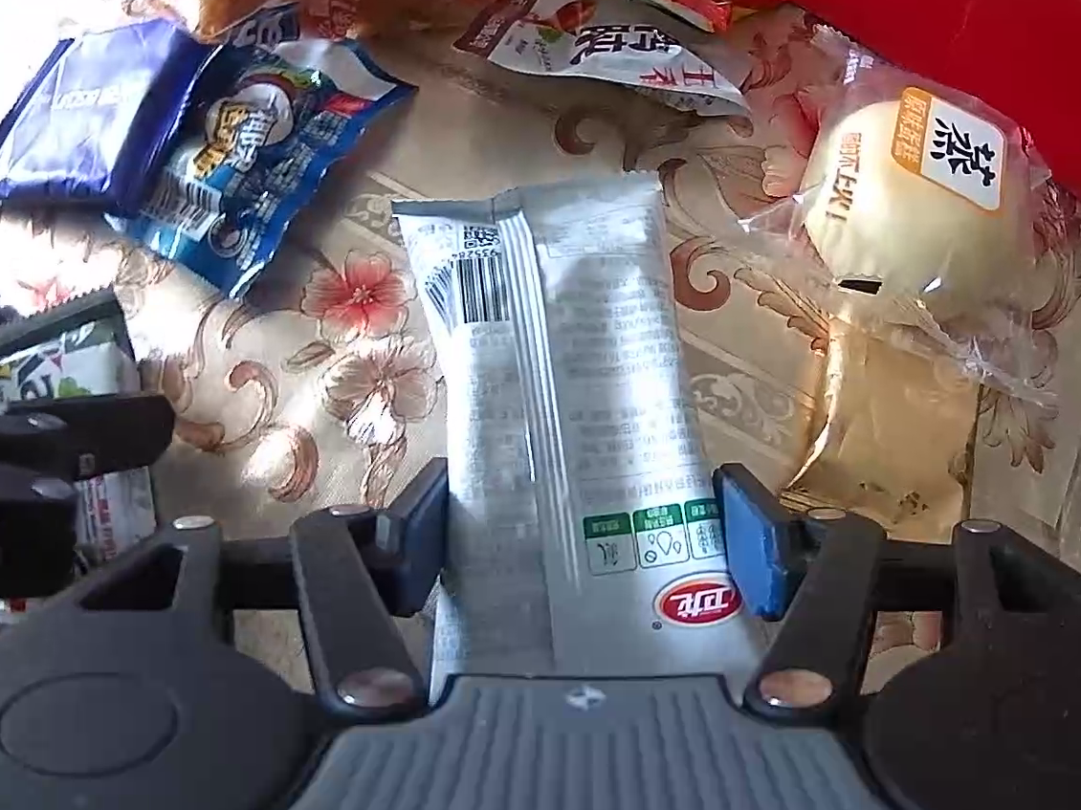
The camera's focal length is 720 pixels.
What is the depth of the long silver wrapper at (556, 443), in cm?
13.6
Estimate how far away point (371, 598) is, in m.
0.071
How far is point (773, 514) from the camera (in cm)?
10.2
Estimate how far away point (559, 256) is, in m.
0.148
